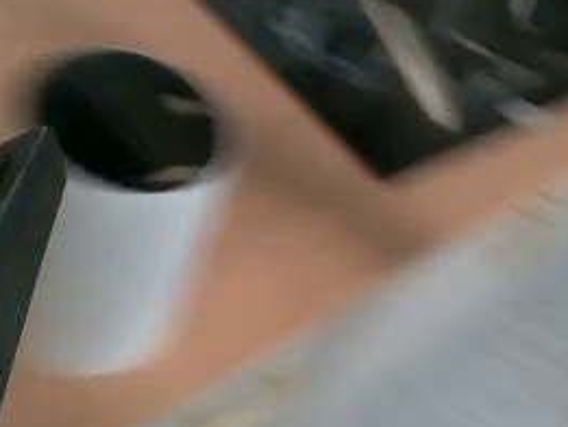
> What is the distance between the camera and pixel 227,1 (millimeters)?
approximately 977 mm
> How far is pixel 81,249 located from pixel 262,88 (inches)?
approximately 19 in
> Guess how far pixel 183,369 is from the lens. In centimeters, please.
approximately 59 cm
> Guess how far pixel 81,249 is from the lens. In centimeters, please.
approximately 43 cm
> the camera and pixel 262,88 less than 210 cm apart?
yes
